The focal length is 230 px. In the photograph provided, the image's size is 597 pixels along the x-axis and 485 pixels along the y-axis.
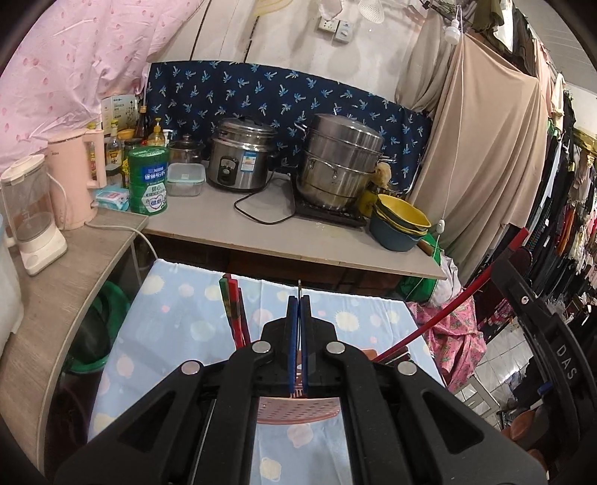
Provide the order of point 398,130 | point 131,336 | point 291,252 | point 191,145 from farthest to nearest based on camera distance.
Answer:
point 398,130
point 191,145
point 291,252
point 131,336

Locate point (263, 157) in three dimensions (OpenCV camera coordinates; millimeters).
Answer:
(-132, -310, 799)

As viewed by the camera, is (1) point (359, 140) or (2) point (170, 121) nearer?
(1) point (359, 140)

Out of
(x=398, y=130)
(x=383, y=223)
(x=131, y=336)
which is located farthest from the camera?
(x=398, y=130)

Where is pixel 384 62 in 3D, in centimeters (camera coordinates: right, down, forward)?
(45.2, -95.8, 88.0)

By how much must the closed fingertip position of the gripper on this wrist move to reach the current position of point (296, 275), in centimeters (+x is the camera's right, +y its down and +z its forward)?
(-1.1, 8.2, 66.7)

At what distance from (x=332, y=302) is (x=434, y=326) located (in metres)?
0.618

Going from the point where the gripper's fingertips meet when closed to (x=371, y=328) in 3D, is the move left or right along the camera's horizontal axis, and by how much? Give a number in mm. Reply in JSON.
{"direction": "right", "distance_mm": 173}

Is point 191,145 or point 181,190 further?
point 191,145

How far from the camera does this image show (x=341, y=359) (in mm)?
72

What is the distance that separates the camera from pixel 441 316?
0.170 m

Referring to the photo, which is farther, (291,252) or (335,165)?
(335,165)

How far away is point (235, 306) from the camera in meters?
0.193

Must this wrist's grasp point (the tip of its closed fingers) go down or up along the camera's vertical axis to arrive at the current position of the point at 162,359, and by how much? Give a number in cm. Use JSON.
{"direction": "down", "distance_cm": 15.9}

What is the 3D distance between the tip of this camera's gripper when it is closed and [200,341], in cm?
31.5

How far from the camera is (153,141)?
74.2 cm

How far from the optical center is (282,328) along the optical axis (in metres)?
0.098

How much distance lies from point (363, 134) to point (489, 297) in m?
1.076

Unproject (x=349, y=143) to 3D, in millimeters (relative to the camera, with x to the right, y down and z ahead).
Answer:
(159, -308, 663)

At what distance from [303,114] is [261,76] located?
0.886ft

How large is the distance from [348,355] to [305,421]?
323mm

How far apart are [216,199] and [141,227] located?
0.309 meters

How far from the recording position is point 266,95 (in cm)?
86.7

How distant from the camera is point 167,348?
1.032 ft

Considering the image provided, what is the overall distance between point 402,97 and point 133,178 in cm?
127.1

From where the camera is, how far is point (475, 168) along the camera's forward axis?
0.928m

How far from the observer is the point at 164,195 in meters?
0.591
